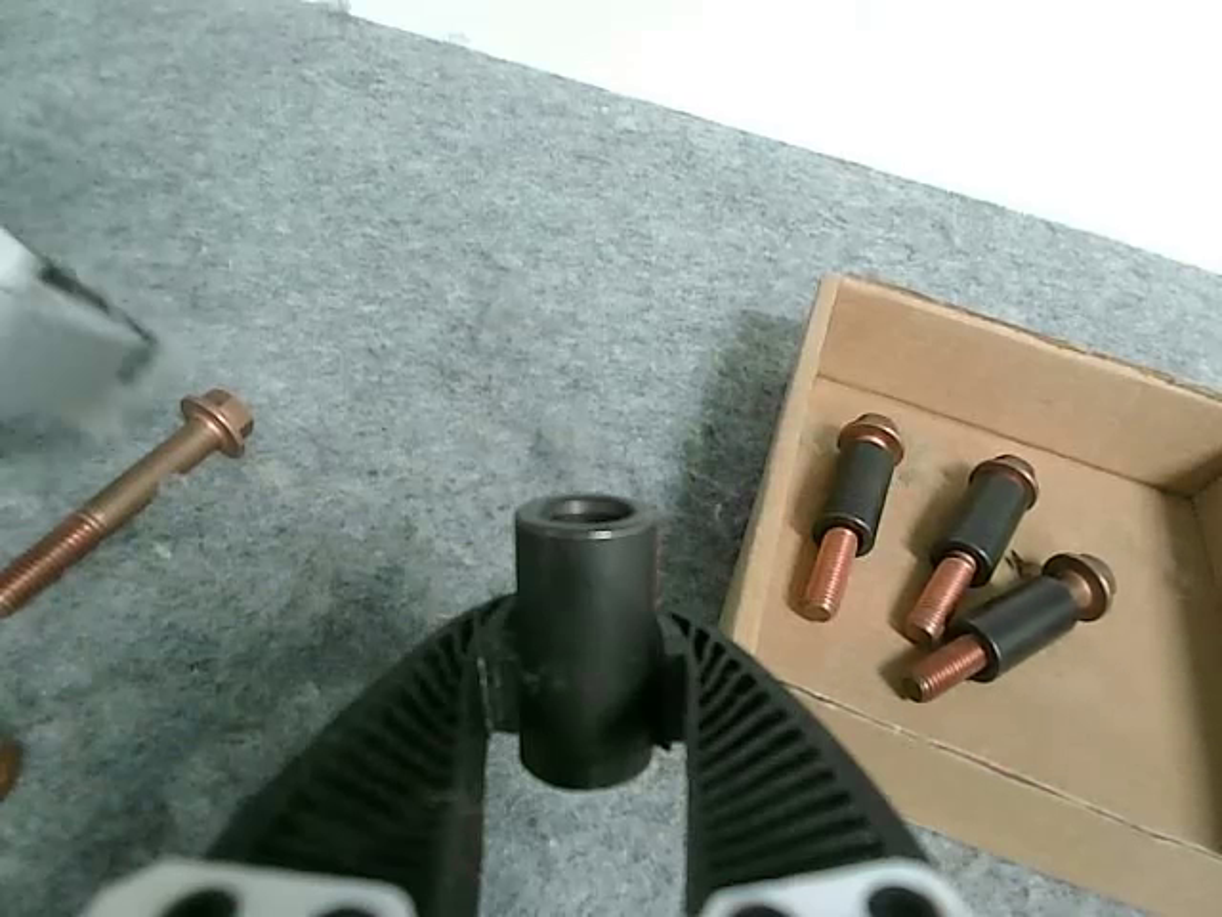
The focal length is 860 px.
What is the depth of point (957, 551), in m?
0.24
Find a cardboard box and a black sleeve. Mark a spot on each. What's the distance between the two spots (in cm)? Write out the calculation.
Cardboard box: at (1070, 392), depth ≈ 27.9 cm
Black sleeve: at (583, 574), depth ≈ 10.7 cm
Difference across the image ≈ 15.1 cm
Depth difference = 27.9 − 10.7 = 17.2 cm
Distance = √(difference across the image² + depth difference²) = √(15.1² + 17.2²) = 22.9 cm
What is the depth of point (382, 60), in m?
0.40
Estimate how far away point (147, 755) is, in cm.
18.0
